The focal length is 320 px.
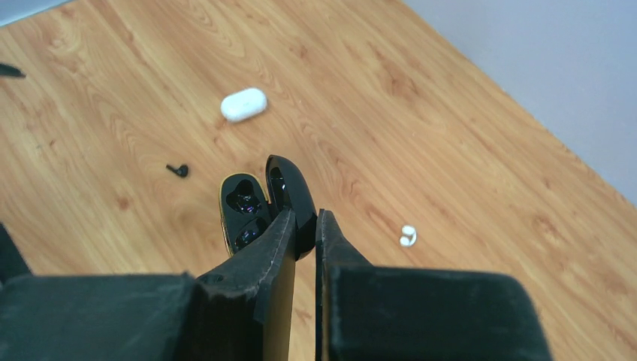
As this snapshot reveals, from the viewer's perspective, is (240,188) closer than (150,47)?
Yes

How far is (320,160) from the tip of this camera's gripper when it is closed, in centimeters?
31.7

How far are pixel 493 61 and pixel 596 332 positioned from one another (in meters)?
0.430

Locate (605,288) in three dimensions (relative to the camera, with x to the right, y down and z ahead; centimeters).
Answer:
(40.8, 15.4, 44.9)

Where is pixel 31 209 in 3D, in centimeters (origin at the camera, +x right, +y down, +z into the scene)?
(-34.4, 3.7, 38.6)

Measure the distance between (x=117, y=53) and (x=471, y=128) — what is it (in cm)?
56.6

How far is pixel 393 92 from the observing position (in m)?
0.527

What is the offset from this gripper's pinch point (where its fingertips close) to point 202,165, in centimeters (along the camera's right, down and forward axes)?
(-14.7, -3.5, 28.7)

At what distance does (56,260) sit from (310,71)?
424mm

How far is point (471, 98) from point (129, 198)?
546mm

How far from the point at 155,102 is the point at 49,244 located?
0.726ft

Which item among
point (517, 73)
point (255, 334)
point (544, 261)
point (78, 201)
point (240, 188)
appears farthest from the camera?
point (517, 73)

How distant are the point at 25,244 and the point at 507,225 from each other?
62.3 centimetres

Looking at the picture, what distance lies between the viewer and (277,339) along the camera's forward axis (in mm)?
95

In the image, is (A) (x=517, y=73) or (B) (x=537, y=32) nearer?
(B) (x=537, y=32)

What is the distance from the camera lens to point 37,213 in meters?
0.385

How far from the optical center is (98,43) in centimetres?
48.6

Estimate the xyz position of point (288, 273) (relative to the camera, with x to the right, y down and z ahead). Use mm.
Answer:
(-10, 33, 113)

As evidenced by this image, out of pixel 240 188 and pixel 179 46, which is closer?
pixel 240 188

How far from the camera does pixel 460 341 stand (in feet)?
0.098

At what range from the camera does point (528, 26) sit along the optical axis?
1.568ft

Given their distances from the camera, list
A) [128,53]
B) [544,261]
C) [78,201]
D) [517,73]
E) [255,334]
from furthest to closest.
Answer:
[517,73], [128,53], [544,261], [78,201], [255,334]

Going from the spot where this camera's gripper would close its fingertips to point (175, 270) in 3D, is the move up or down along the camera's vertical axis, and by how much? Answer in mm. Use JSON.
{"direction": "down", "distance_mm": 91}

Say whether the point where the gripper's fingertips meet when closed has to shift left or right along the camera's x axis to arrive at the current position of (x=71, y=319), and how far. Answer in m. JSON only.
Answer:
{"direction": "left", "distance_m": 0.019}

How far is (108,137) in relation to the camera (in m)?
0.433

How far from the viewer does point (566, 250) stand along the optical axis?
1.517 feet

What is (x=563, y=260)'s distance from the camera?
45.6 centimetres
